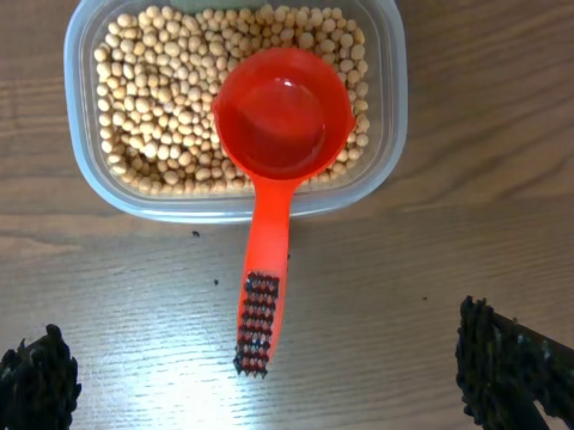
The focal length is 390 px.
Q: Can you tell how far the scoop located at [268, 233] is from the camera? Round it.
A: Roughly 7 inches
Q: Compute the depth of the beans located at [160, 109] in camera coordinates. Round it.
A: Roughly 8 inches
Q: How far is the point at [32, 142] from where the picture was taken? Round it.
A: Roughly 9 inches
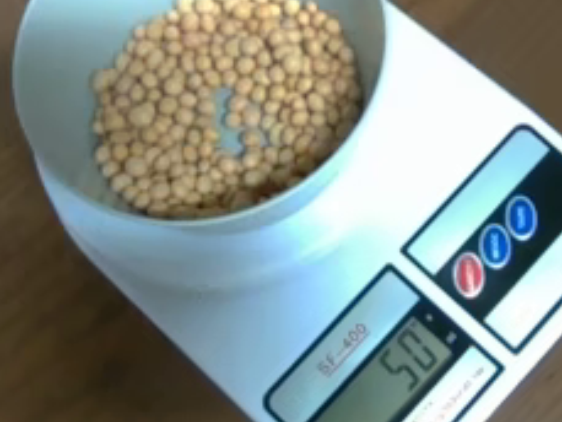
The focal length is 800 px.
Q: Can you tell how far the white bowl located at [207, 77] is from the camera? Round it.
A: Roughly 12 inches
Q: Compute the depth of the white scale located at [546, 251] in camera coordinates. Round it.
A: Roughly 11 inches
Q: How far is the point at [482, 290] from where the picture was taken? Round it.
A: Roughly 11 inches
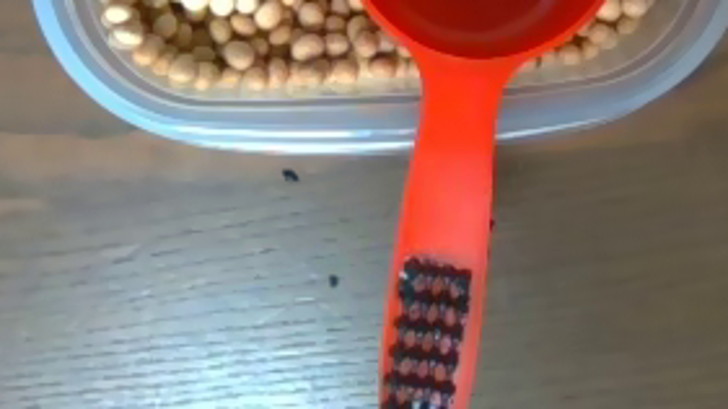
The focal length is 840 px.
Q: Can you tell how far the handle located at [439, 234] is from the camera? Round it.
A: Roughly 7 inches
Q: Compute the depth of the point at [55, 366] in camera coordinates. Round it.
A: Roughly 11 inches
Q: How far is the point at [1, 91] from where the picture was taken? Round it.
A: Roughly 10 inches
